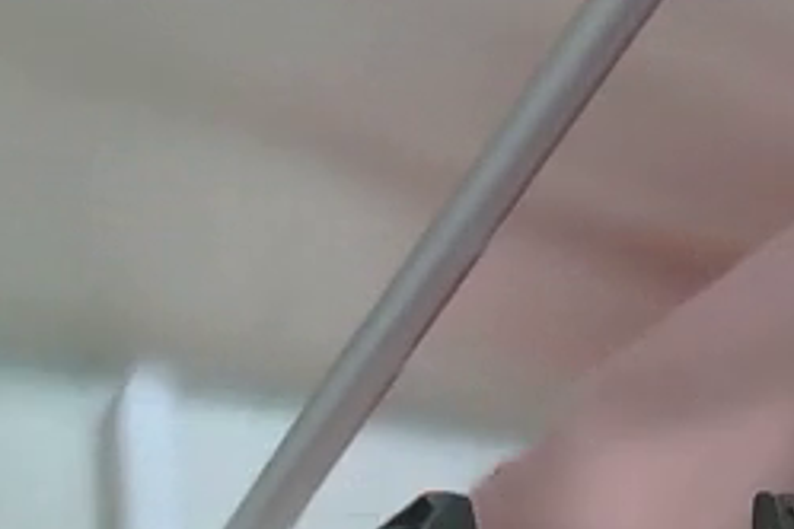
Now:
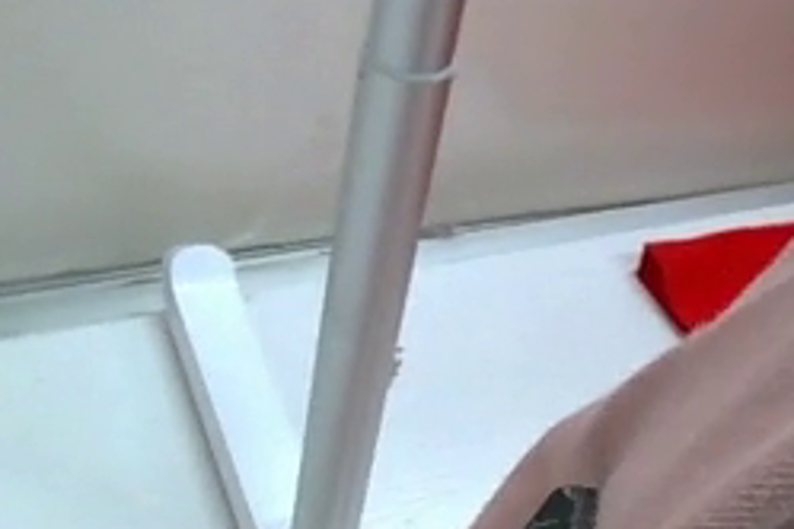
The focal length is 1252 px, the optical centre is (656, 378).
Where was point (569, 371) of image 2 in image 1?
out of view
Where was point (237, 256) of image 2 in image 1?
[187, 388]
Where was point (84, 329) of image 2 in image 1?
[38, 410]
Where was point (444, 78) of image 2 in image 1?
[400, 364]
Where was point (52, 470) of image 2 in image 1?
out of view
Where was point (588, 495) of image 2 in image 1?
on the gripper
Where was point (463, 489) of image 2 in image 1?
out of view
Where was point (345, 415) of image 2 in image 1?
out of view
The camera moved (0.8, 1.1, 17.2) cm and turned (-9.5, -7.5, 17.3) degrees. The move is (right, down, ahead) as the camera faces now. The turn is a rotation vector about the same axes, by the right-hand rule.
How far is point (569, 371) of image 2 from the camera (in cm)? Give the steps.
In image 1: out of view, so can't triangulate
Estimated depth ≈ 61.0 cm
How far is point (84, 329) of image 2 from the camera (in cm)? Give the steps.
In image 1: (38, 410)
Lens distortion: small
Without the rotation = (38, 410) rotated by (9.5, 7.5, -17.3) degrees = (234, 358)
Parallax in x = 234 − 84 = 150 px
Pixels from centre = 234 − 656 = -422 px
Depth = (focal length × move right − pixels from centre × move ahead) / parallax = (1252 × 0.8 − (-422) × 17.2) / 150 = (1001.6 − (-7258.4)) / 150 = 8260 / 150 = 55.1 cm
